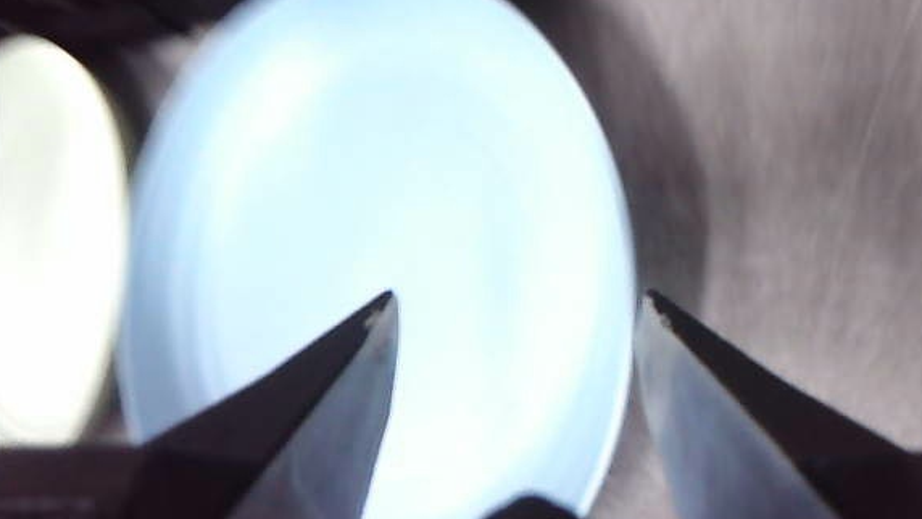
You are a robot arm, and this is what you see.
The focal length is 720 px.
Tell me how much farther the gripper must advance to line up with the blue plate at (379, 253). [cm]
~10.5 centimeters.
Where is the blue plate left-right relative to the gripper fingers, and how far (cm)?
4.8 centimeters left.
